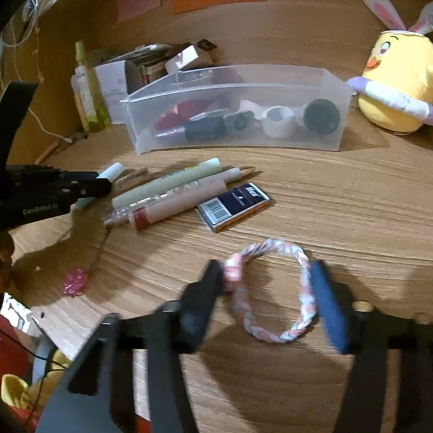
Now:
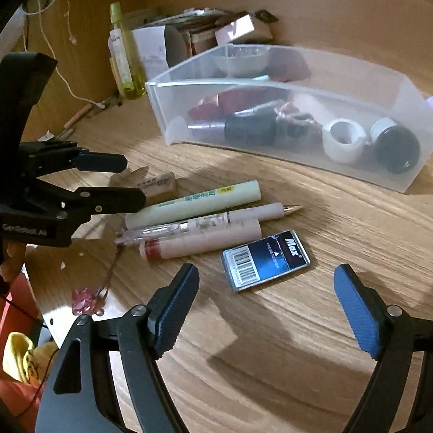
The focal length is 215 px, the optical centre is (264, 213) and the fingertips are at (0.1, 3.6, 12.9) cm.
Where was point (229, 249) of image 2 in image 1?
[202, 202]
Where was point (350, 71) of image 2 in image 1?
[280, 78]
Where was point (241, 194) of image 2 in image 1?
[206, 168]
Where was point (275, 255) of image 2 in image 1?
[239, 198]
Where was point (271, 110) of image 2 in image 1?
[218, 113]
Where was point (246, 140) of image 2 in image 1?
[203, 137]
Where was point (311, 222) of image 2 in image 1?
[264, 178]
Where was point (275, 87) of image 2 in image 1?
[222, 88]
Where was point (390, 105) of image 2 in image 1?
[313, 90]
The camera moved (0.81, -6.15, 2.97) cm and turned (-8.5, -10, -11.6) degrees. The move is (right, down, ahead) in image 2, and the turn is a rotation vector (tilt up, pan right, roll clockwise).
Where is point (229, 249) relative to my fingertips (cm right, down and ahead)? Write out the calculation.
In image 1: (202, 202)
Lens distortion: small
Corrected for the turn = (202, 202) rotated by (8.5, 10, 11.6) degrees = (247, 162)
Parallax in y = 162 - 249 = -87 px
Pixels from centre = 162 - 213 = -51 px
Depth = (focal length * move down - pixels from centre * move ahead) / parallax = (215 * (-6.15) - (-51) * 2.97) / (-87) = (-1322.25 - (-151.47)) / (-87) = -1170.78 / (-87) = 13.5 cm
Right of the camera = (x - centre x) * depth / focal length = (229 - 264) * 13.5 / 215 = -2.2 cm
Down from the camera = (y - centre y) * depth / focal length = (249 - 213) * 13.5 / 215 = 2.3 cm
Offset = (right, down, depth) - fingertips = (-2.2, 2.3, 13.5) - (0.1, 3.6, 12.9) = (-2.3, -1.3, 0.6) cm
Between the fingers? maybe
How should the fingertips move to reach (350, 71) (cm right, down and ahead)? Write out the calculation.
In image 1: (280, 78)
Lens distortion: too large to triangulate
Depth ~ 21.7 cm
Right of the camera ~ 11.1 cm
Down from the camera ~ -18.3 cm
Offset = (right, down, depth) - fingertips = (11.1, -18.3, 21.7) - (0.1, 3.6, 12.9) = (11.0, -21.9, 8.8) cm
Between the fingers? no
